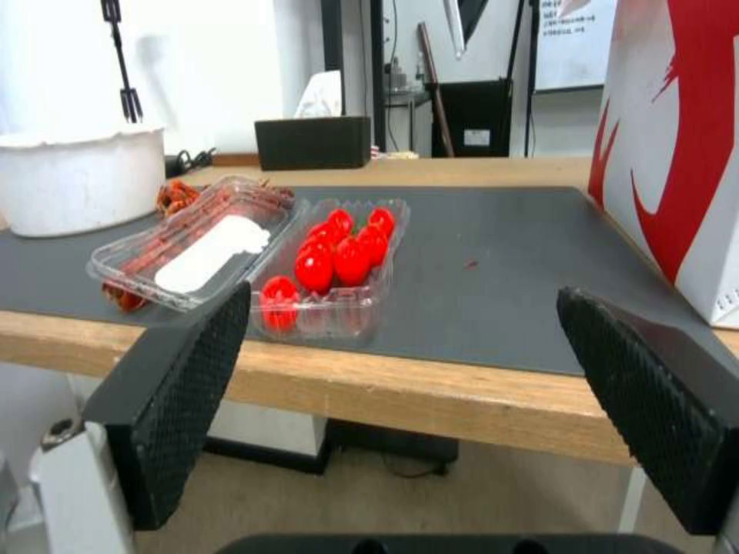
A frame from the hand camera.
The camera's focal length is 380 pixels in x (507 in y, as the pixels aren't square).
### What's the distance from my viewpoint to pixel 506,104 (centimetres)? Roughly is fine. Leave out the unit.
245

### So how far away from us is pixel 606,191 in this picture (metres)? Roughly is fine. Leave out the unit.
0.40

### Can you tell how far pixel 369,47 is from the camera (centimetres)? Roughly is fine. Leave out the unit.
139

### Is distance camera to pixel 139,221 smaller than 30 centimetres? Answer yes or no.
No.

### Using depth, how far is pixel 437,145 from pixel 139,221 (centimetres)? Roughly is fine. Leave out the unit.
237

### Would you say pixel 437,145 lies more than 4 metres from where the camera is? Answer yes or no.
No.

